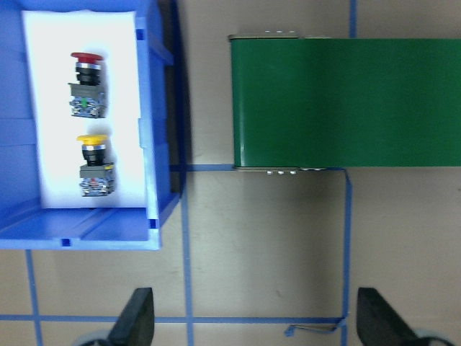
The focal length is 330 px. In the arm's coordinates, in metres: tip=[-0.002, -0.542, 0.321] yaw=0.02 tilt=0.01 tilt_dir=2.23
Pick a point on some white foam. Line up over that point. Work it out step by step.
White foam: pixel (55, 34)
Going straight down, the gripper lands at: (244, 190)
Offset right in the picture ≈ -0.240 m
Offset up in the picture ≈ 0.214 m
Picture right, in the arm's axes = (cos(yaw), sin(yaw)) = (cos(0.02), sin(0.02)) = (1.000, 0.020)
Picture up, in the arm's axes = (-sin(yaw), cos(yaw)) = (-0.020, 1.000)
Move = offset right × picture right + offset up × picture up = -0.240 × (1.000, 0.020) + 0.214 × (-0.020, 1.000) = (-0.244, 0.209) m
Goal = tip + move = (-0.002, -0.542) + (-0.244, 0.209) = (-0.246, -0.333) m
Length of the move = √((-0.244)² + 0.209²) = 0.321 m
Lined up to begin with (within 0.02 m)? 0.321 ≥ 0.02, so no
